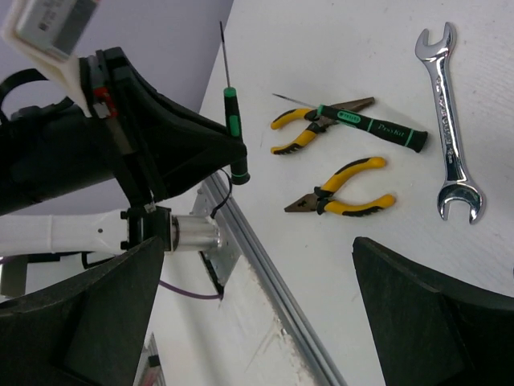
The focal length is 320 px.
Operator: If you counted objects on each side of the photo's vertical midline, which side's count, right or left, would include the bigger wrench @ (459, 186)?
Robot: right
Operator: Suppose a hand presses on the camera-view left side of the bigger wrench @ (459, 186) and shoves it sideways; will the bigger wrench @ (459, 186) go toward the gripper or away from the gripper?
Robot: away from the gripper
